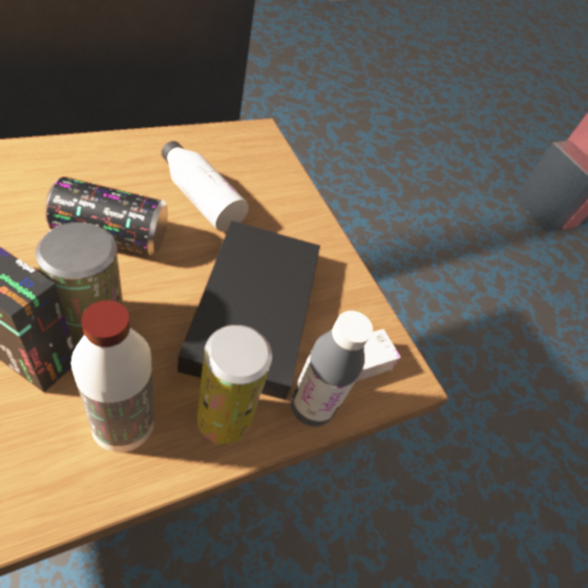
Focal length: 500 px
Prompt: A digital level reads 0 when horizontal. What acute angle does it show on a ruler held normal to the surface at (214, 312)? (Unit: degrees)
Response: 90°

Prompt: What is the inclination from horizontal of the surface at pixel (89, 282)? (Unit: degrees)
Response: 90°

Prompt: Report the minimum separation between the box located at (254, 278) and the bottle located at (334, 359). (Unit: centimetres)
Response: 0.5 centimetres

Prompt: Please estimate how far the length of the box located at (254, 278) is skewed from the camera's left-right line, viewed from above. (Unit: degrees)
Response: 80°

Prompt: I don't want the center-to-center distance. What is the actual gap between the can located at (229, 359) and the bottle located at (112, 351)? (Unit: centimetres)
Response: 4.0 centimetres

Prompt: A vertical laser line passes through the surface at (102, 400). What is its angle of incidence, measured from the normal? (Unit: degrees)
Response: 90°

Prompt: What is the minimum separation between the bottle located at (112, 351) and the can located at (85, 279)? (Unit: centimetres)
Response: 5.8 centimetres

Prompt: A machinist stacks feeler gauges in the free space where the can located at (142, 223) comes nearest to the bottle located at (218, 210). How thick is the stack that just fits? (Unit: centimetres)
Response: 4.4 centimetres

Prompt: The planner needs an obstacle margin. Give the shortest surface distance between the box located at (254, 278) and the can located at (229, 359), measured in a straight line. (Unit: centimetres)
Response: 1.1 centimetres

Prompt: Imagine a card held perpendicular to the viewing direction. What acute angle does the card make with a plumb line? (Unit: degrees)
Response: 51°

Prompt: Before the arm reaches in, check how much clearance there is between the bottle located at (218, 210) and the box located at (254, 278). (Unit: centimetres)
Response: 1.1 centimetres

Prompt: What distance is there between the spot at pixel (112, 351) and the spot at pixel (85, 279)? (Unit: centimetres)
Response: 10.8 centimetres

